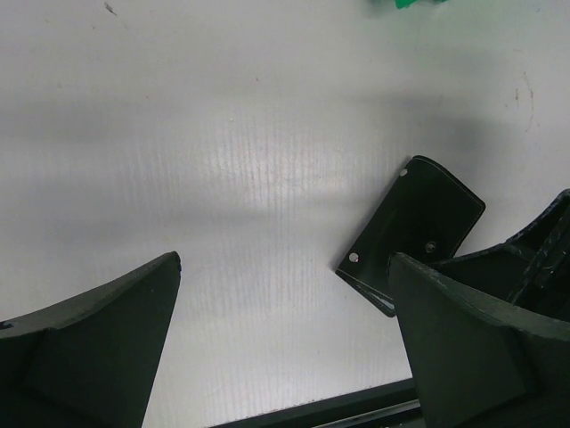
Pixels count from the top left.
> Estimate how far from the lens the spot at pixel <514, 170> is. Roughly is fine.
0.29 m
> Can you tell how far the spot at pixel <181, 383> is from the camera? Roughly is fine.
0.23 m
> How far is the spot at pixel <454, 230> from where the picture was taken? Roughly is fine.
0.26 m
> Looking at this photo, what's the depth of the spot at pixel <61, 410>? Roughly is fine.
0.07 m
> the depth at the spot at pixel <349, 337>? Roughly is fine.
0.27 m
